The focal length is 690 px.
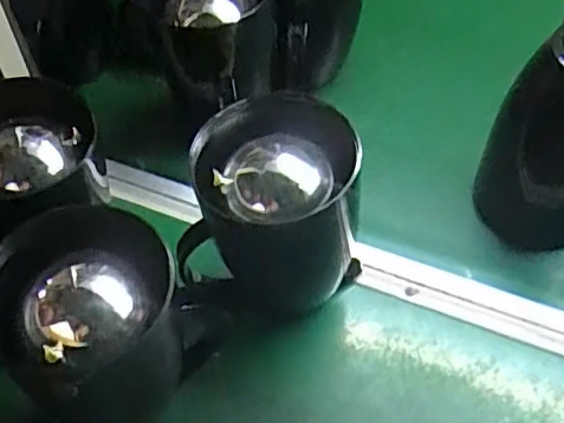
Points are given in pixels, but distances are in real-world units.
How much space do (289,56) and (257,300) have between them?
276 mm

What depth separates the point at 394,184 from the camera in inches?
29.16

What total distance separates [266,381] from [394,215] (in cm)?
23.0

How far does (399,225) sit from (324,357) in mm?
179

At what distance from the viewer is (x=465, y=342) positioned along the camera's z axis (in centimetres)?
63.7

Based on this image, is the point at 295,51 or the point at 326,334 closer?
the point at 326,334

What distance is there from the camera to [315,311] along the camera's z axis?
2.095ft

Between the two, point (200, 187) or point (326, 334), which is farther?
point (326, 334)

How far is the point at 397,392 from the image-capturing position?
1.978 feet

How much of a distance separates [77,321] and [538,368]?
15.70 inches

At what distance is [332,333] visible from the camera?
0.627m

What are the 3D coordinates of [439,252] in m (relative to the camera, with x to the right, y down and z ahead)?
(0.160, 0.042, 0.710)

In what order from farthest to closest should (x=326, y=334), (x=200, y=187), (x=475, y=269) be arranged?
(x=475, y=269), (x=326, y=334), (x=200, y=187)

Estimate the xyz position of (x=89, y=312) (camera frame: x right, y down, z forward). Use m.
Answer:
(-0.132, 0.069, 0.473)

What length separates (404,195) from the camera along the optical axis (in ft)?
2.411

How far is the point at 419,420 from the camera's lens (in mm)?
588

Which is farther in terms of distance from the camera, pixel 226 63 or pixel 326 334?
pixel 226 63

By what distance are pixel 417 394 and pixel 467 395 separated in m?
0.042

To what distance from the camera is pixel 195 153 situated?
1.756ft

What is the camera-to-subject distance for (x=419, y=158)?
0.756 meters

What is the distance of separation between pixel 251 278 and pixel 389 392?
15.5 cm

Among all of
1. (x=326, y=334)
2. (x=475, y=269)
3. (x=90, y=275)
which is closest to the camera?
(x=90, y=275)

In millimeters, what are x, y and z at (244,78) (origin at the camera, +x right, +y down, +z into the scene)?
(-39, -137, 713)
